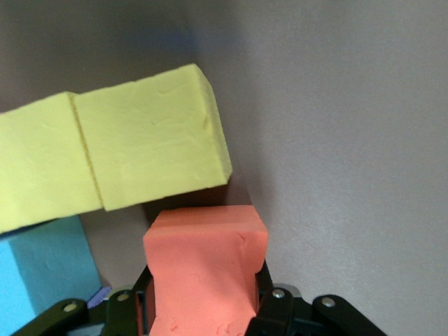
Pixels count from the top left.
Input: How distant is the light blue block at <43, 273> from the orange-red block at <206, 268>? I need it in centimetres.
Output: 10.3
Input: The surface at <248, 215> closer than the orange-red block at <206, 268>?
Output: no
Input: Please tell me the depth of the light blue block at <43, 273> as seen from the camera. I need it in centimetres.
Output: 15.7
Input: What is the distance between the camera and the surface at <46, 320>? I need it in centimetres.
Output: 9.7
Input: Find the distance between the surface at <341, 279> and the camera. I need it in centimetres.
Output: 18.9
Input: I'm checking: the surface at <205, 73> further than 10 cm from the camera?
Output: yes
